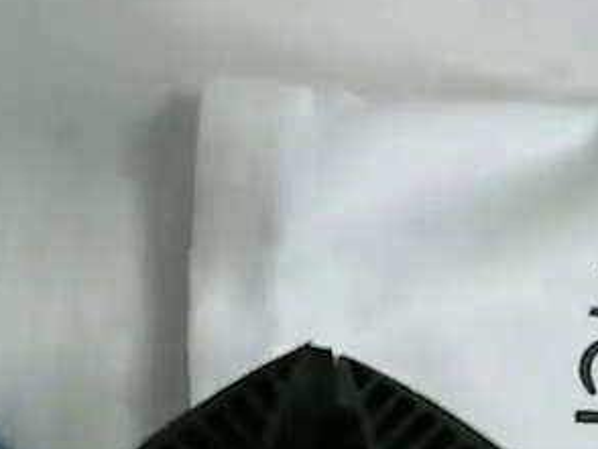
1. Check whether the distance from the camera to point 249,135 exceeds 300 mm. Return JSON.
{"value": false}
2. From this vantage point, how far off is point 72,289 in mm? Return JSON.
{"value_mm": 174}
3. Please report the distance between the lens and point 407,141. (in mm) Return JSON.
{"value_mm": 172}
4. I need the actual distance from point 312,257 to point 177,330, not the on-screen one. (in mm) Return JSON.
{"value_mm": 30}
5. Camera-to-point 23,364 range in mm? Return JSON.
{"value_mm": 176}
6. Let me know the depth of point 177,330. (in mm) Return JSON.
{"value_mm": 179}
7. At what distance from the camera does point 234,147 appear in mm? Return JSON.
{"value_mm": 169}
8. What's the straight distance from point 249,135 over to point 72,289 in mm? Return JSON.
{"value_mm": 43}
